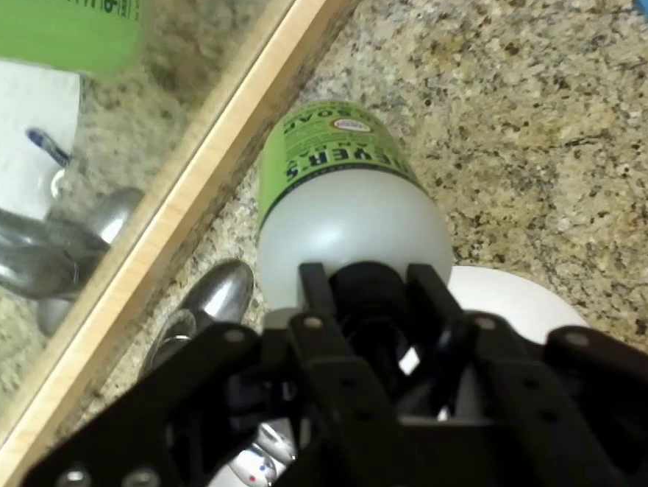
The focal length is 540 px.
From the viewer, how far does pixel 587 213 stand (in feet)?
1.534

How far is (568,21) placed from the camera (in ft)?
1.490

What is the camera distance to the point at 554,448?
0.273 ft

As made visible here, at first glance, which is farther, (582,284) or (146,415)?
(582,284)

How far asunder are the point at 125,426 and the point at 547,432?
68 mm

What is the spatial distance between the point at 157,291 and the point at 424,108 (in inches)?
10.47

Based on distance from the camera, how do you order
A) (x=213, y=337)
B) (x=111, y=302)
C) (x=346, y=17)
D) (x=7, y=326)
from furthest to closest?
(x=7, y=326) → (x=346, y=17) → (x=111, y=302) → (x=213, y=337)

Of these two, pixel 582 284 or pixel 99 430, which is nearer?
pixel 99 430

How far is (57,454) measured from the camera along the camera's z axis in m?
0.082

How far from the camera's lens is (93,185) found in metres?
0.471

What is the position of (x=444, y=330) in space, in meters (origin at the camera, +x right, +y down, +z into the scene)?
(0.030, 0.022, 0.140)

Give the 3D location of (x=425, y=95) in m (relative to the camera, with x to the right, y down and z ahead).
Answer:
(0.084, -0.124, 0.460)

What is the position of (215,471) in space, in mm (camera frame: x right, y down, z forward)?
(-23, 48, 113)

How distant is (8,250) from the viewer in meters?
0.383

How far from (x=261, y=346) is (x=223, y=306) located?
347mm

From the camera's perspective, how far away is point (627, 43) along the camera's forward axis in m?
0.455

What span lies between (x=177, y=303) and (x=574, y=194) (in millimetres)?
350

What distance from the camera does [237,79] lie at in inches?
12.51

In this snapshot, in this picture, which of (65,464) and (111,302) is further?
(111,302)

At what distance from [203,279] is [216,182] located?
5.32 inches

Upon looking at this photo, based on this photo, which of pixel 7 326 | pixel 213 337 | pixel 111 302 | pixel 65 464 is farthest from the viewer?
pixel 7 326

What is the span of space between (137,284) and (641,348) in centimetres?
41.3

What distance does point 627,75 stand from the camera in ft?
1.501
